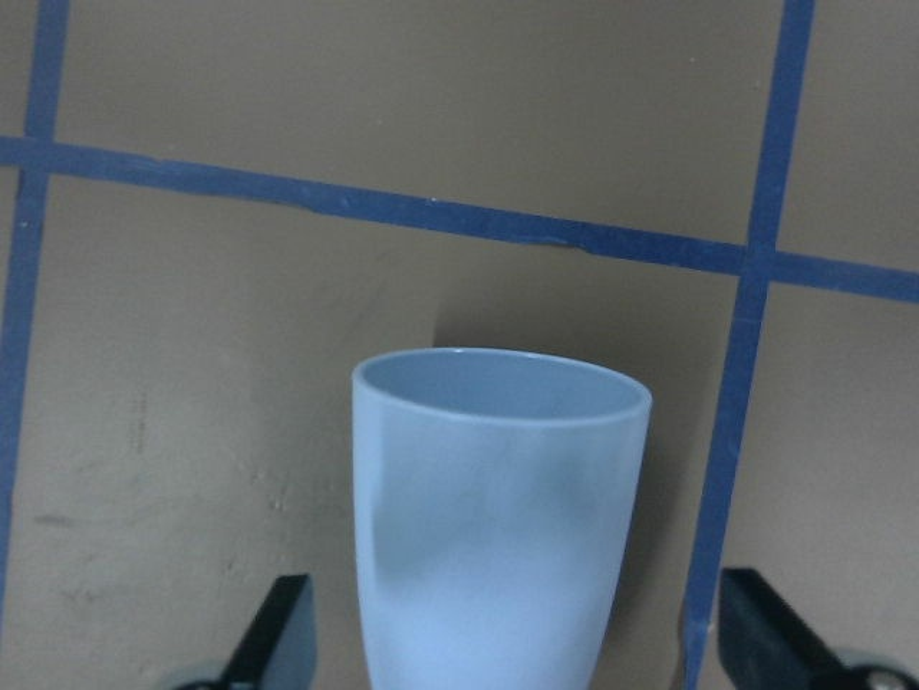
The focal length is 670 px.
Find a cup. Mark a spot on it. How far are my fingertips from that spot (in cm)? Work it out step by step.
Where the fingertips would meet: pixel (511, 587), depth ~ 16.0 cm
Cup: pixel (498, 456), depth ~ 14.8 cm
Forward = object depth - fingertip depth = 14.8 - 16.0 = -1.2 cm
Right of the fingertips ~ -0.4 cm
Down from the fingertips ~ -3.4 cm
Distance = sqrt(forward**2 + right**2 + down**2) = sqrt((-1.2)**2 + (-0.4)**2 + (-3.4)**2) = 3.6 cm
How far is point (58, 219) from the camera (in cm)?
21.5
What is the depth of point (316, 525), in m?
0.222
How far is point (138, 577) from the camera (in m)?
0.223
